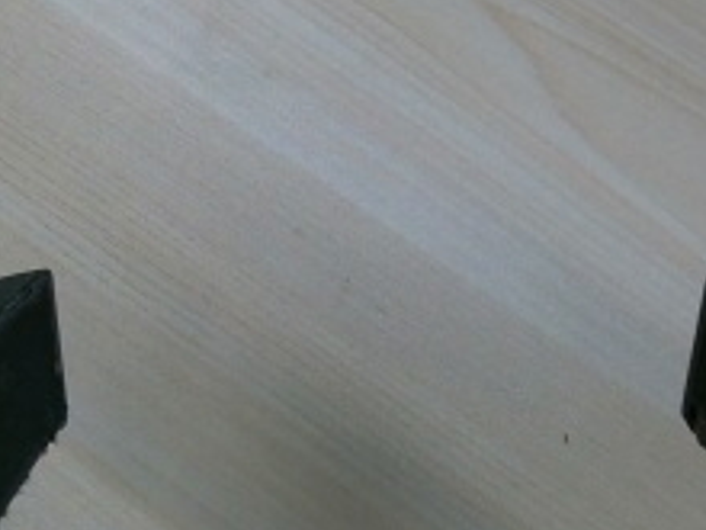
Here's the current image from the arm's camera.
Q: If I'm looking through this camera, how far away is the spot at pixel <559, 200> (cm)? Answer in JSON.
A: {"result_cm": 18.0}
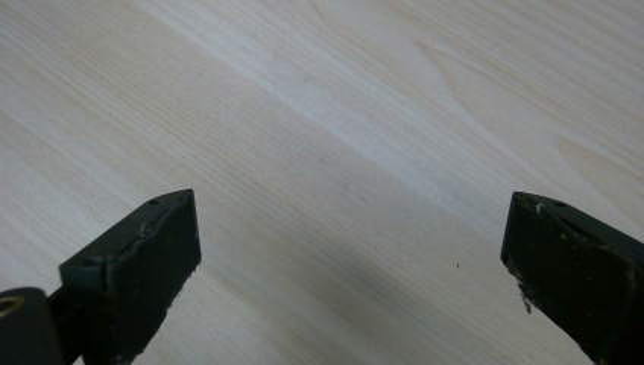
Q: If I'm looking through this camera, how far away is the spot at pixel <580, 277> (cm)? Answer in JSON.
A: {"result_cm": 6.5}
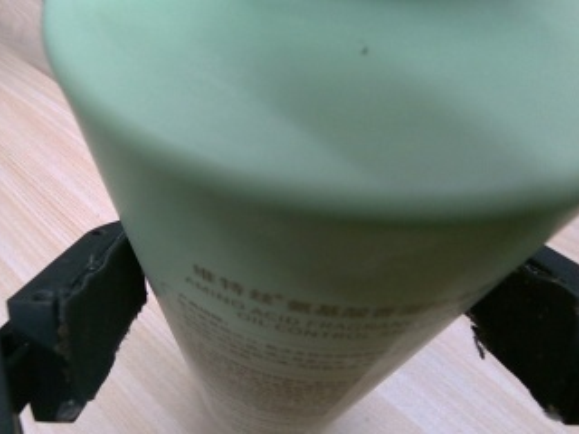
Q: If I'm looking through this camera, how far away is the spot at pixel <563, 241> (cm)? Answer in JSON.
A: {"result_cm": 26.4}
